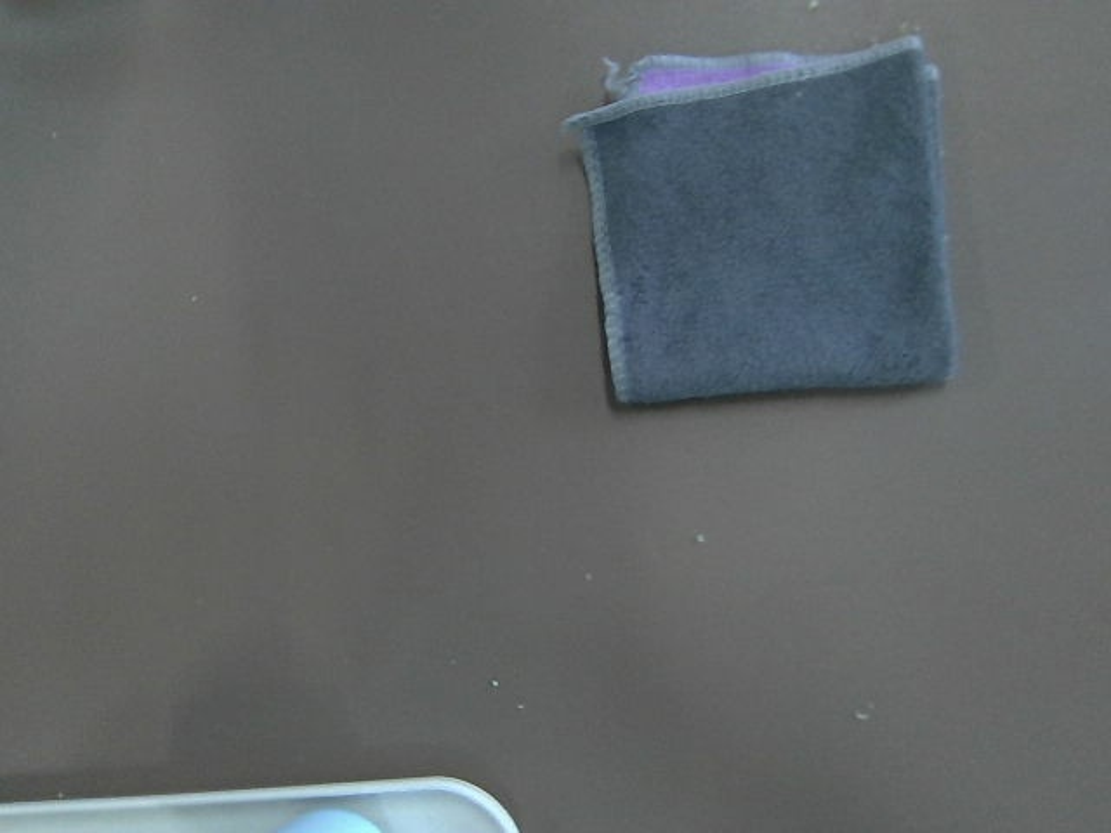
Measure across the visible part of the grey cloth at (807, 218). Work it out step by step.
Real span: about 12.4 cm
Opposite edges: (595, 233), (941, 209)
Span in the image = sqrt((941 - 595)^2 + (233 - 209)^2) = 347 px
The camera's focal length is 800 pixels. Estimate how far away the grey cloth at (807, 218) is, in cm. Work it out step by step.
Depth = focal length * real span / span in the image = 800 * 12.4 / 347 = 28.6 cm
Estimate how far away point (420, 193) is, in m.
0.328
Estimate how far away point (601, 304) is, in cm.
31.4
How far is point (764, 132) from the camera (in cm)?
30.0
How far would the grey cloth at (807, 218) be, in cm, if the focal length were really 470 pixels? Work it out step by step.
Depth = focal length * real span / span in the image = 470 * 12.4 / 347 = 16.8 cm
